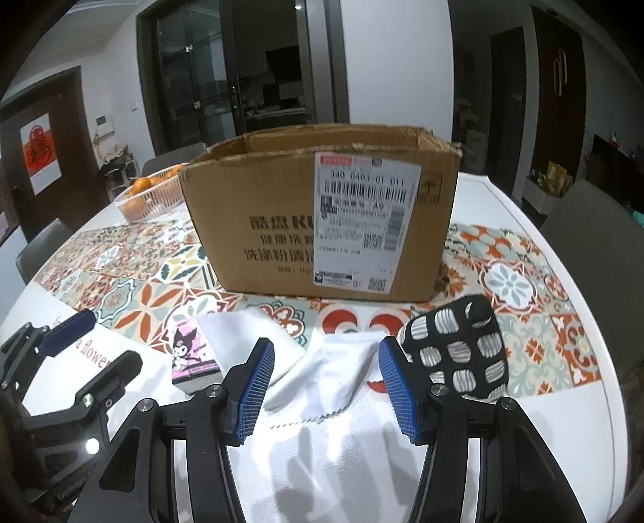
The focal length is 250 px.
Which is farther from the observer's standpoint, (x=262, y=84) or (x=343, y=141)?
(x=262, y=84)

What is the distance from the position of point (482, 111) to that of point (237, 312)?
3.79m

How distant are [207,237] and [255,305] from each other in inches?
3.44

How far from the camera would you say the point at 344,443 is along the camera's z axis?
147 mm

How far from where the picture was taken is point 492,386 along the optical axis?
0.14m

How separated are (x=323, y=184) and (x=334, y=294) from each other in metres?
0.11

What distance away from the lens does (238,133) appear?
1.42m

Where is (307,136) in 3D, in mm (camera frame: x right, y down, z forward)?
(-22, -173, 270)

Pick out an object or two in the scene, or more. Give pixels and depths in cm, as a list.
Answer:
- white cloth [334, 374]: 16.8 cm
- open cardboard box [322, 225]: 19.2 cm
- black-and-white patterned sock [459, 350]: 14.7 cm

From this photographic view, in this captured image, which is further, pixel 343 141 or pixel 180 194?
pixel 180 194

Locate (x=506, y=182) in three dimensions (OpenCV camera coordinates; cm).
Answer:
(209.9, -109.7, 215.3)

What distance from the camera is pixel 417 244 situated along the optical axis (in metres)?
0.19

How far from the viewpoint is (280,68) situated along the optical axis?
2580mm

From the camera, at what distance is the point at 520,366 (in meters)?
0.17

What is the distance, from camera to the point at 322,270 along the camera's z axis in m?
0.23

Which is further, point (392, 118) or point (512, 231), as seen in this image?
point (392, 118)

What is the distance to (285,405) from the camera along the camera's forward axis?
6.77 inches

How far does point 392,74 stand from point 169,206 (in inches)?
48.71
